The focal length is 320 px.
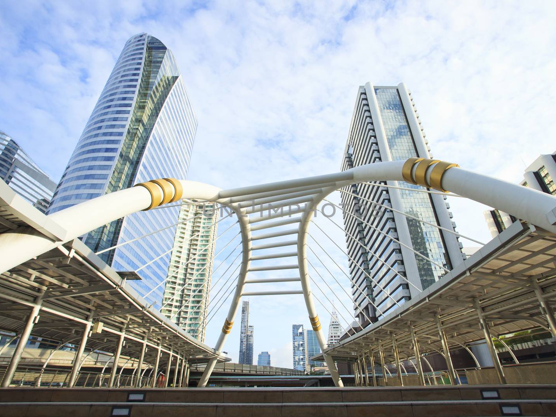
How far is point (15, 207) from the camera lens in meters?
6.19

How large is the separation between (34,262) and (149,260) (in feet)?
247

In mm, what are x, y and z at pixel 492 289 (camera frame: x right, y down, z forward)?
(8875, 3333, 12982)

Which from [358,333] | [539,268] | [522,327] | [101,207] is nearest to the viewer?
[101,207]

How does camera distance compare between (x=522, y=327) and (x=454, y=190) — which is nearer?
(x=454, y=190)

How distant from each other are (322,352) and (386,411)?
111ft

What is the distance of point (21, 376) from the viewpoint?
95.9 ft

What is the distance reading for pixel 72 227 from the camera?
791 centimetres

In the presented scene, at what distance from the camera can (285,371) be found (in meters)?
70.7

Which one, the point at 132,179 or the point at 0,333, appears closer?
the point at 0,333

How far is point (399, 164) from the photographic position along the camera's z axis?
12031 millimetres

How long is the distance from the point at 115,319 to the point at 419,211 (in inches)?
2618

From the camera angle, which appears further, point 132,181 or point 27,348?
point 132,181

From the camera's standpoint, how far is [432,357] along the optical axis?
58.7 m

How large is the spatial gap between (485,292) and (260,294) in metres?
18.6

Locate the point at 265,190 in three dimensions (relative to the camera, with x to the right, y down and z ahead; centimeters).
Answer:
(-56, -85, 1503)

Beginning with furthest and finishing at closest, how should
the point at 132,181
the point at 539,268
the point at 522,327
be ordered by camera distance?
the point at 132,181 → the point at 522,327 → the point at 539,268

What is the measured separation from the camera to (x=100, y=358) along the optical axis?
54.6m

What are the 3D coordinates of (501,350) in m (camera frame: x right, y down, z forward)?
(34.27, 21.69, 47.88)

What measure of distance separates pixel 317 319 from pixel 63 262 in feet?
80.8

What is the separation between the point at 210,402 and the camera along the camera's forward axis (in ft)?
24.3

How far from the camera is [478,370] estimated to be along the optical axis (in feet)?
67.0

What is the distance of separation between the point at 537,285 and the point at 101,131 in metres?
90.5
